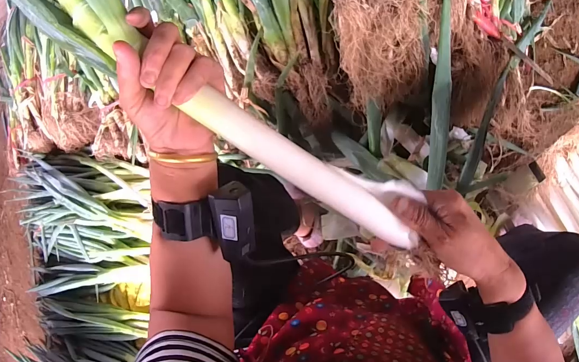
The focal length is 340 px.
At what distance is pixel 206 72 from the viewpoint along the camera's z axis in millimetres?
229

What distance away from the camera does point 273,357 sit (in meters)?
0.366

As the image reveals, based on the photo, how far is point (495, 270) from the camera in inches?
9.95

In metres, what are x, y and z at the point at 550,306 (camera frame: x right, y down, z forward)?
(0.335, 0.169, 0.318)

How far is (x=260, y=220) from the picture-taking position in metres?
0.498

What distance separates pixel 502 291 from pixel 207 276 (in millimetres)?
278

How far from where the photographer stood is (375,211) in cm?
27.5

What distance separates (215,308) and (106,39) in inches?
10.47

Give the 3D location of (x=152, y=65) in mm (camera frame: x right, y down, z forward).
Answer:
(-98, -80, 213)

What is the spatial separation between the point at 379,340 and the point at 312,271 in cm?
22.1

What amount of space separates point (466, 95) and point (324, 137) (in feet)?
1.151

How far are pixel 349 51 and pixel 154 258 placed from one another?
0.526 meters

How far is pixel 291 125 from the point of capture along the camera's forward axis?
82.6cm

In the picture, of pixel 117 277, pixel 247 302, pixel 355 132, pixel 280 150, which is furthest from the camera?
pixel 117 277

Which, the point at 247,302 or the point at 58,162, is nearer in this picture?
the point at 247,302

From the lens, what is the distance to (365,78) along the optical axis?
2.185ft

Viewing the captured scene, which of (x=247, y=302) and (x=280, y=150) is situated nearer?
(x=280, y=150)

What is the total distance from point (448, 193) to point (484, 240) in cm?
5.5

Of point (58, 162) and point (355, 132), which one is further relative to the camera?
point (58, 162)

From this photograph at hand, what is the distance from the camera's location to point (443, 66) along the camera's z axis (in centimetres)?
58.1

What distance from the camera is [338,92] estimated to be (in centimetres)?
79.5

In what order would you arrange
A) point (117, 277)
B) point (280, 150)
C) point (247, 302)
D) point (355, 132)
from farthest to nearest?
point (117, 277)
point (355, 132)
point (247, 302)
point (280, 150)

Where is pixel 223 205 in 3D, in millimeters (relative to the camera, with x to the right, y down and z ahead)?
(-55, 20, 278)
